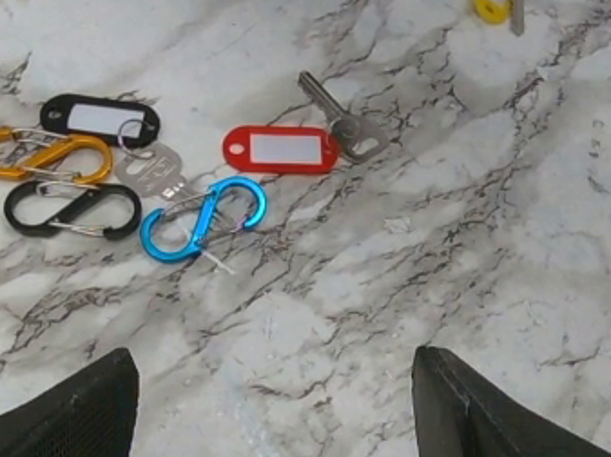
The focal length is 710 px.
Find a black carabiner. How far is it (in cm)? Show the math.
Pixel: (91, 194)
Edges: (4, 209), (142, 213)
Span in pixels = √((142 - 4)² + (213 - 209)²) = 138 px
Physical span ≈ 5.1 cm
Distance from the camera = focal length · physical span / span in pixels = 710 · 5.1 / 138 = 26.2 cm
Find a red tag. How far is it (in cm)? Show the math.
Pixel: (252, 149)
Edges: (223, 150), (338, 150)
Span in pixels = 338 - 223 = 115 px
Physical span ≈ 4.8 cm
Distance from the camera = focal length · physical span / span in pixels = 710 · 4.8 / 115 = 29.6 cm
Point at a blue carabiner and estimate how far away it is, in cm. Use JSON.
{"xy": [200, 234], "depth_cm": 27.4}
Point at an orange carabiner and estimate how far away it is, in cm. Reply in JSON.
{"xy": [51, 147], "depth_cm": 28.0}
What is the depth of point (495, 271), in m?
0.294
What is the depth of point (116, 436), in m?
0.129
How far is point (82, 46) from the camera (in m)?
0.310
